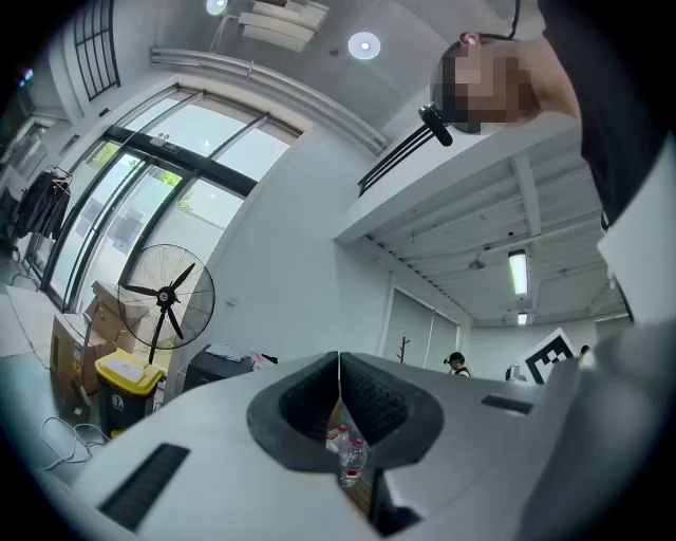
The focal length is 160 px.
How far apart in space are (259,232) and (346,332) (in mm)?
1889

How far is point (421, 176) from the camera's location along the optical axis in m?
1.171

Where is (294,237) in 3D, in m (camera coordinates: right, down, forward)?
(-0.628, -0.468, 2.181)

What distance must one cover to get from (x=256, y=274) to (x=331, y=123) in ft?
12.300

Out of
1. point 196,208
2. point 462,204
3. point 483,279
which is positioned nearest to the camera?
point 462,204

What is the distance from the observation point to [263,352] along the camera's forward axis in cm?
170.2

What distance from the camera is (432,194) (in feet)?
4.180

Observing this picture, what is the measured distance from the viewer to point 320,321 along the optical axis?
7.048ft

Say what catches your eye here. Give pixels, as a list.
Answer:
- standing fan [163,300]

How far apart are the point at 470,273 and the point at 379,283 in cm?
188.5

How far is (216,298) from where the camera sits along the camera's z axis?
1558 millimetres

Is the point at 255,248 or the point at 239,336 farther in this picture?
the point at 255,248

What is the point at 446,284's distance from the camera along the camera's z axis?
3351 mm

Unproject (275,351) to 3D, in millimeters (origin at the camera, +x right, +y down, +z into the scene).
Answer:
(-786, 1006, 1775)

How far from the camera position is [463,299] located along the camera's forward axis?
12.357ft

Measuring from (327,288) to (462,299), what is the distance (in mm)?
3963

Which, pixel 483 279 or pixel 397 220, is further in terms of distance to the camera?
pixel 483 279

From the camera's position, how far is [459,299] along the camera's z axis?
3.815 meters
